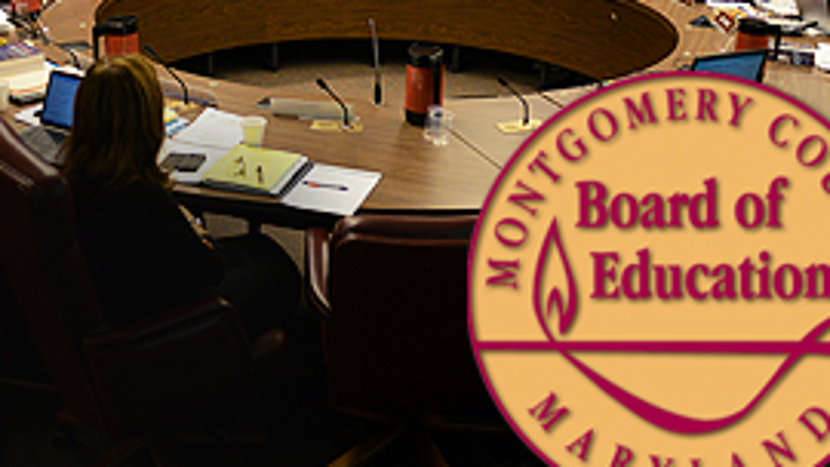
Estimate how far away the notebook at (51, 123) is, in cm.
305.9
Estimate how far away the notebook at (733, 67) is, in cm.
324.0
